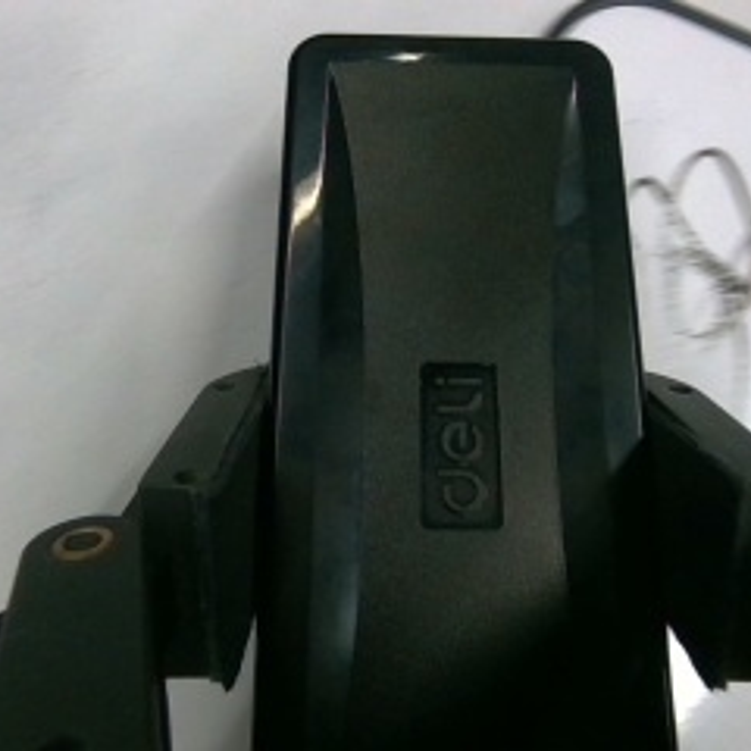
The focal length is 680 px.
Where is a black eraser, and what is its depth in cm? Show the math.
Pixel: (452, 389)
Edge pixels: (273, 394), (639, 394)
Size in the image = 639 − 273 = 366 px
Physical size ≈ 4.3 cm
Depth = focal length × physical size / size in the image = 680 × 4.3 / 366 = 8.0 cm
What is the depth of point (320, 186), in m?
0.086
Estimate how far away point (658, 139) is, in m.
0.130
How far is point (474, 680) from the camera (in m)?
0.070
